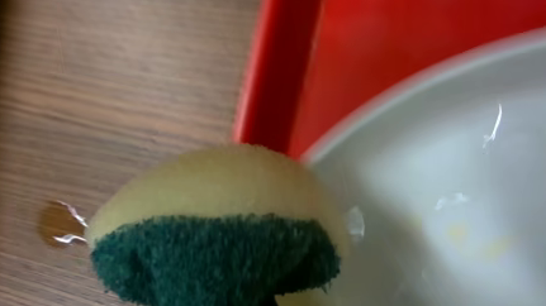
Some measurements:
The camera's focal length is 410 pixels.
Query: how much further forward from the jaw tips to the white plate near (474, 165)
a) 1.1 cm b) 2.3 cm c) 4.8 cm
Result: b
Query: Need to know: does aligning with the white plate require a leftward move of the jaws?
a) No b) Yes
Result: a
